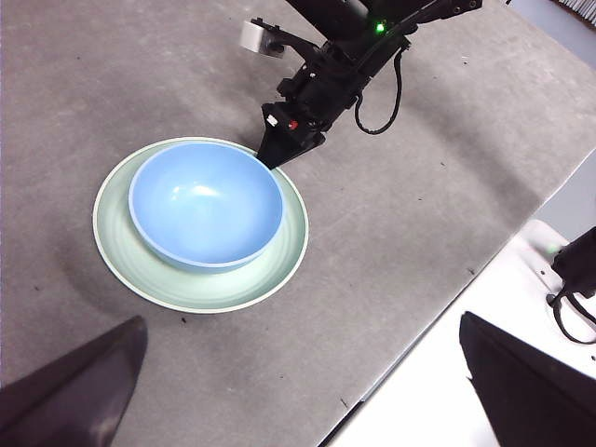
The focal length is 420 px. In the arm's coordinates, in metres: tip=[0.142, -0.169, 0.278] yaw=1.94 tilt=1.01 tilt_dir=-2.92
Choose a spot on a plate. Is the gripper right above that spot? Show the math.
Plate: pixel (193, 292)
Spot straight below the gripper: below the image
Error right in the image ≈ -0.049 m
Error up in the image ≈ 0.131 m
Image right, in the arm's axes = (cos(yaw), sin(yaw)) = (cos(1.94), sin(1.94)) = (-0.361, 0.933)
Image up, in the arm's axes = (-sin(yaw), cos(yaw)) = (-0.933, -0.361)
Move = error right × image right + error up × image up = -0.049 × (-0.361, 0.933) + 0.131 × (-0.933, -0.361) = (-0.105, -0.093) m
Goal = tip + move = (0.142, -0.169) + (-0.105, -0.093) = (0.037, -0.262) m
Length of the move = √((-0.105)² + (-0.093)²) = 0.140 m
Lined up (within 0.02 m)? 0.140 ≥ 0.02, so no
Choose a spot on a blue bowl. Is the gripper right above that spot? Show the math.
Blue bowl: pixel (206, 202)
Spot straight below the gripper: below the image
Error right in the image ≈ -0.051 m
Error up in the image ≈ 0.232 m
Image right, in the arm's axes = (cos(yaw), sin(yaw)) = (cos(1.94), sin(1.94)) = (-0.361, 0.933)
Image up, in the arm's axes = (-sin(yaw), cos(yaw)) = (-0.933, -0.361)
Move = error right × image right + error up × image up = -0.051 × (-0.361, 0.933) + 0.232 × (-0.933, -0.361) = (-0.198, -0.131) m
Goal = tip + move = (0.142, -0.169) + (-0.198, -0.131) = (-0.056, -0.300) m
Length of the move = √((-0.198)² + (-0.131)²) = 0.237 m
Lined up (within 0.02 m)? 0.237 ≥ 0.02, so no
